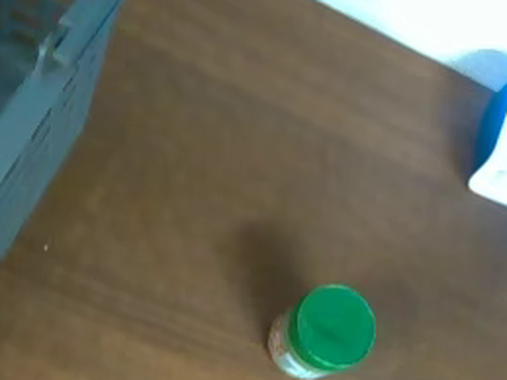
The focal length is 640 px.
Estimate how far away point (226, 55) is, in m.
0.653
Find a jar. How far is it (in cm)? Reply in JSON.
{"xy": [322, 335], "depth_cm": 49.9}
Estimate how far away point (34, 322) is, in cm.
52.5
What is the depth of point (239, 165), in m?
0.619
